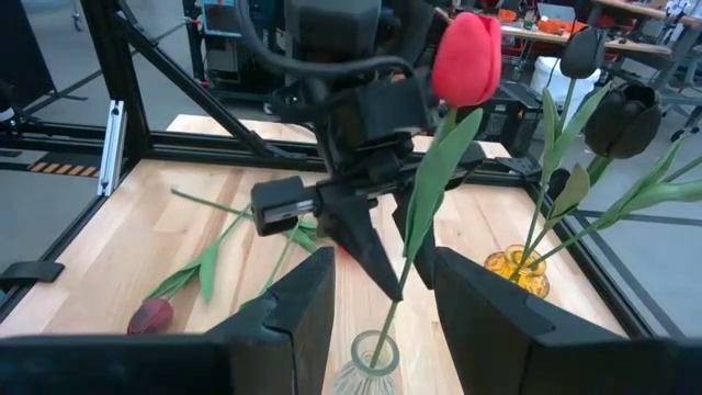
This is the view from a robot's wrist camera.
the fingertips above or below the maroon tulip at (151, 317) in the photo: above
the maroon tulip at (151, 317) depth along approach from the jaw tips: 19.8 cm
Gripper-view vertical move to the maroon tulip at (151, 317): down
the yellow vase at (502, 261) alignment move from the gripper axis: 16.1 cm to the right and 15.4 cm down
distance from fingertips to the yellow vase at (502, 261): 34.1 cm
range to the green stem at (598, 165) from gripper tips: 21.2 cm
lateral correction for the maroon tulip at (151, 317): 21.7 cm to the left
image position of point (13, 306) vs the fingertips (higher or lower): lower
